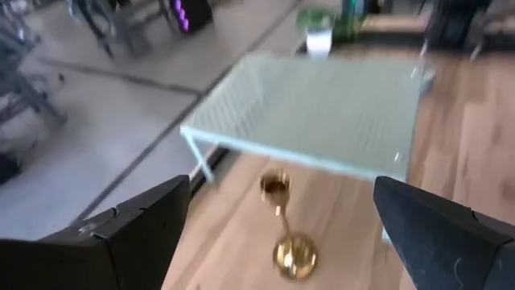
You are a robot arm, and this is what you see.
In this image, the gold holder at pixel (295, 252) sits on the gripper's right.
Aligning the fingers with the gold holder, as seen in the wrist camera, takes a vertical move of 8.9 in down.
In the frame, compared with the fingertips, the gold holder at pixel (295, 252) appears lower.
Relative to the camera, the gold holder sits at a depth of 15.4 in.
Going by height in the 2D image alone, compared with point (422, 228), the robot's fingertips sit higher.
